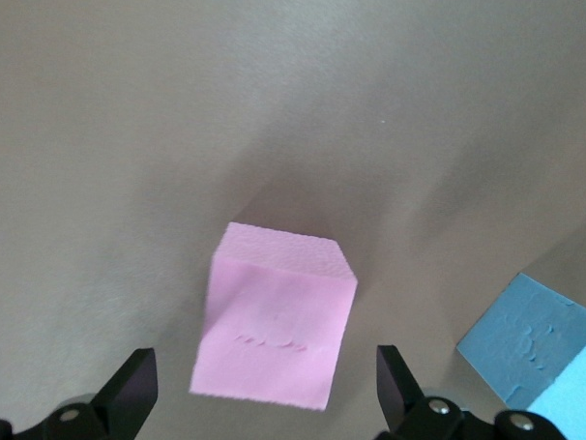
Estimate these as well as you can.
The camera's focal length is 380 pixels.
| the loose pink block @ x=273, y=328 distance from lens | 0.157 m |
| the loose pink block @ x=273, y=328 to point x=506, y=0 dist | 0.198 m |
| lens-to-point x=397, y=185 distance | 0.206 m |
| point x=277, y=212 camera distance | 0.206 m |
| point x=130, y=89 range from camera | 0.189 m |
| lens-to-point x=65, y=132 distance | 0.192 m |
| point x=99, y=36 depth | 0.183 m |
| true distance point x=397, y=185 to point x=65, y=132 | 0.179 m |
